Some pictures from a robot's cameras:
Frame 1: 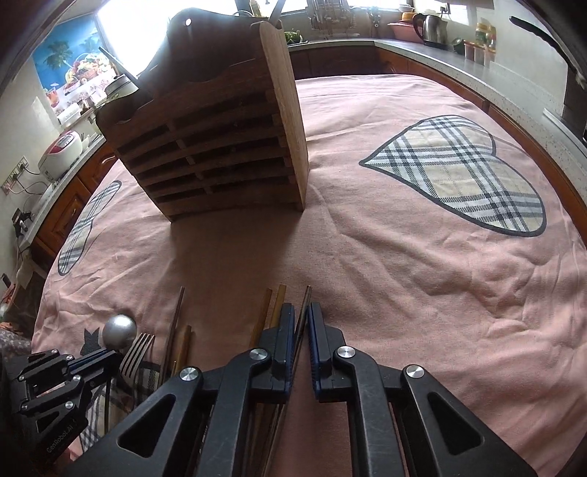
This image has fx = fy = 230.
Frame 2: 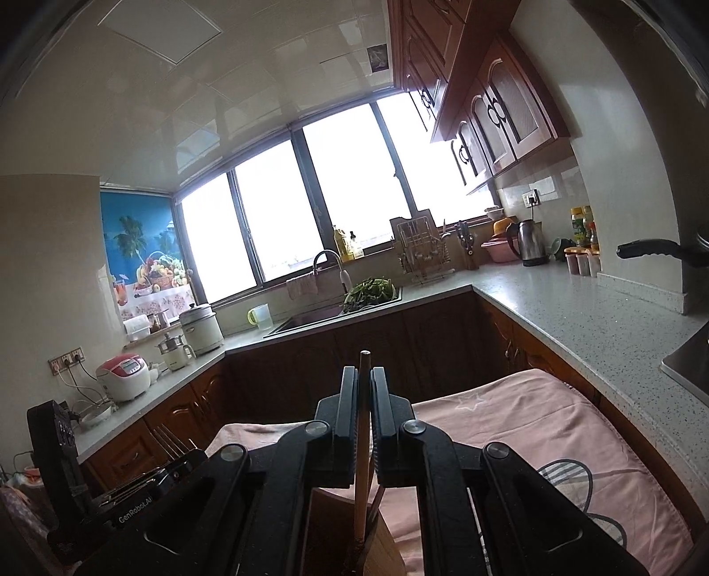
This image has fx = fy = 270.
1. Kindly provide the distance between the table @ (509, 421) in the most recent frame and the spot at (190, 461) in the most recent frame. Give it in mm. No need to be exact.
450 mm
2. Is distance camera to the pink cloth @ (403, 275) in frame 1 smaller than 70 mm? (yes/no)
no
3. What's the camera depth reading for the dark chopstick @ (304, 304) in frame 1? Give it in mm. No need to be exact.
127 mm
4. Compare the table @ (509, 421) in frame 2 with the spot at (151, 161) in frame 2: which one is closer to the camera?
the table @ (509, 421) in frame 2
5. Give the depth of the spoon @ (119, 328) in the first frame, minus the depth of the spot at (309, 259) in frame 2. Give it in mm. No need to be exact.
-1963 mm
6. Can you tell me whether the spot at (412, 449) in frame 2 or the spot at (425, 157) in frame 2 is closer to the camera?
the spot at (412, 449) in frame 2
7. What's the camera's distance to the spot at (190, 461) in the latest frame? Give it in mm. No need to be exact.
165 mm
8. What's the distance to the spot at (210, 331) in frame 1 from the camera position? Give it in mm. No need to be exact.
128 mm
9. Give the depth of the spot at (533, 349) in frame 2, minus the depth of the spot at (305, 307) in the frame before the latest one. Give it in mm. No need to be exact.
503 mm
